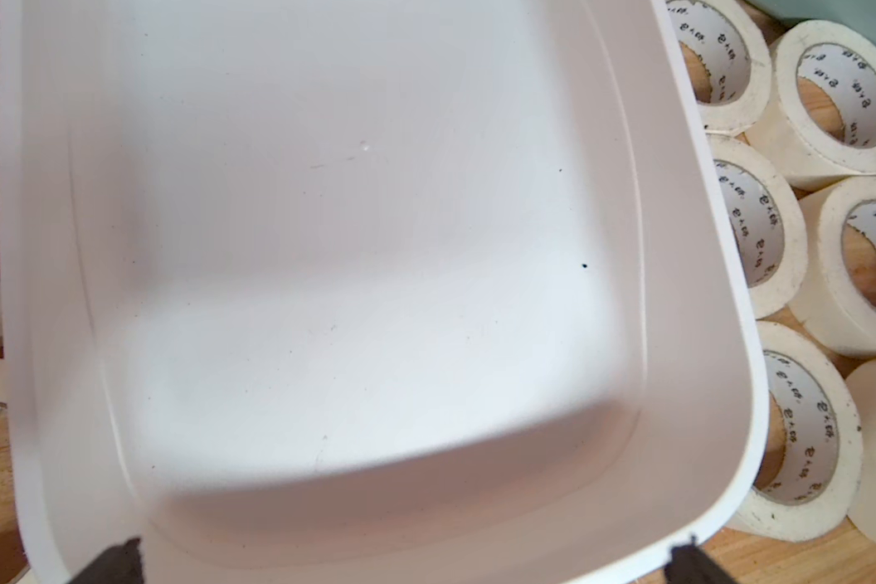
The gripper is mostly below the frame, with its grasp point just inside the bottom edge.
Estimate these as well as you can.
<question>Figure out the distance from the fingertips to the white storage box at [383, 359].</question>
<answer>My estimate: 22.4 cm.</answer>
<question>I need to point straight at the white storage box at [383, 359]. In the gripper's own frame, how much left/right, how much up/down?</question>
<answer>Go 0.6 cm left and 10.6 cm down.</answer>
